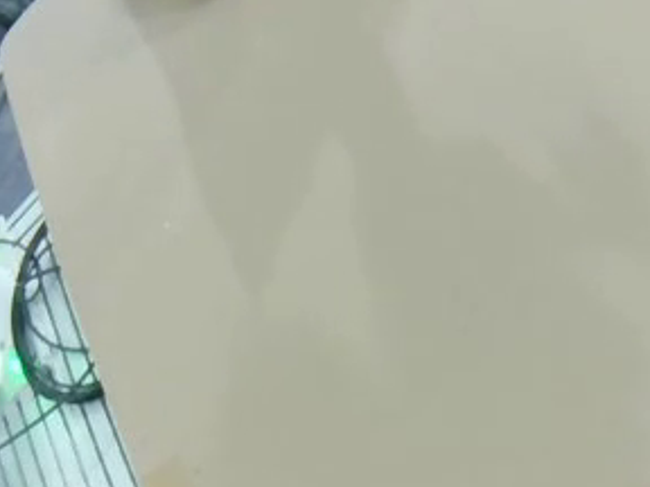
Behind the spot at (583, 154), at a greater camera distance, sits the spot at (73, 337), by 38.9 cm.
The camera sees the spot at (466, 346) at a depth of 48.2 cm.
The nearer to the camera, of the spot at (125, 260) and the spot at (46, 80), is the spot at (125, 260).
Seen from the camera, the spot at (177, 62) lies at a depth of 69.9 cm.
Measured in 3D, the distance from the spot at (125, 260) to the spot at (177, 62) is 17.9 cm.
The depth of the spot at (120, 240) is 66.7 cm.
